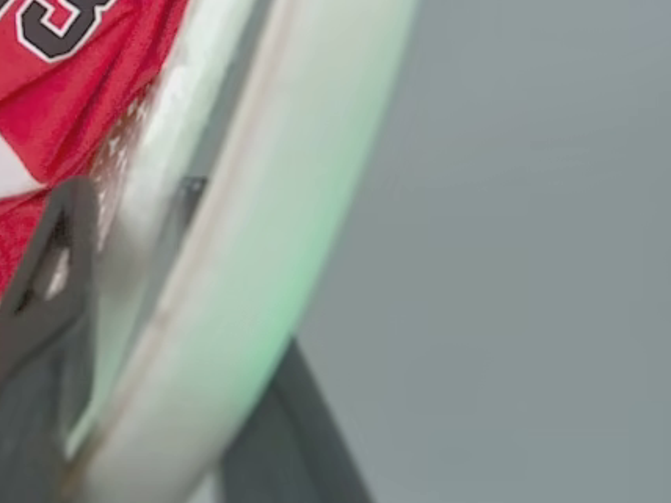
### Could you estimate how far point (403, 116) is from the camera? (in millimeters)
About 259 millimeters

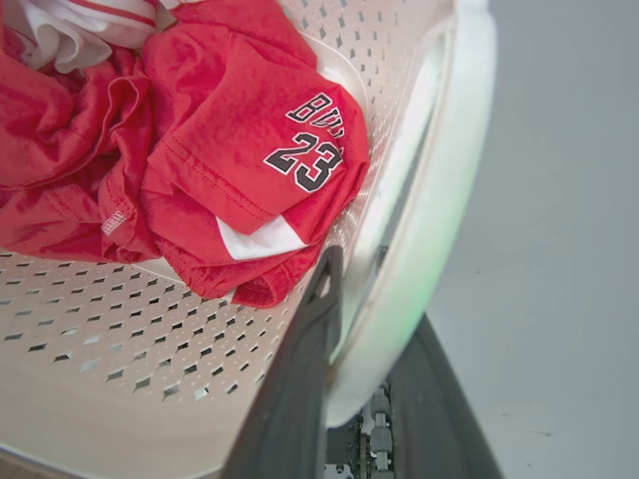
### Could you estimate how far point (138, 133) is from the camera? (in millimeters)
About 190 millimeters

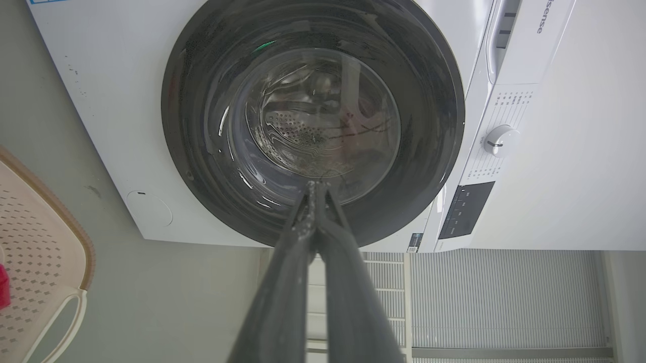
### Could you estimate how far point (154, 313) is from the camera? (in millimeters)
About 694 millimeters

